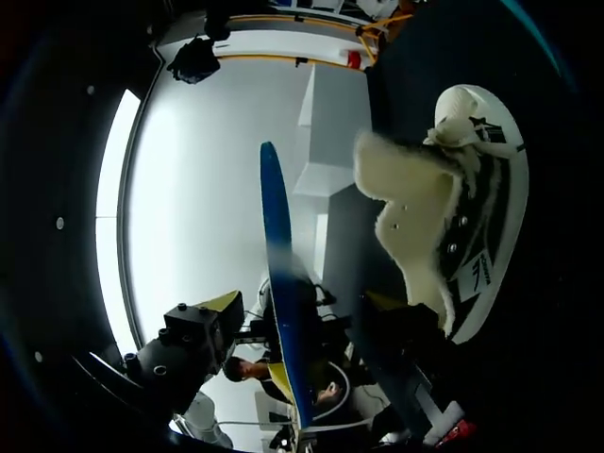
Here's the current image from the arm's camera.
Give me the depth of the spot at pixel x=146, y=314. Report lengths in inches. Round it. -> Around 63 in.
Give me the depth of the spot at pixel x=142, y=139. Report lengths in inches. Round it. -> Around 57 in.
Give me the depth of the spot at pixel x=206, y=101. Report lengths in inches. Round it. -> Around 59 in.
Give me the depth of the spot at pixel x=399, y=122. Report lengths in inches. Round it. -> Around 11 in.
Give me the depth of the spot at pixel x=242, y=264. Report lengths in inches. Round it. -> Around 64 in.
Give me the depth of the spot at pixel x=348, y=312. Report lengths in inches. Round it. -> Around 18 in.
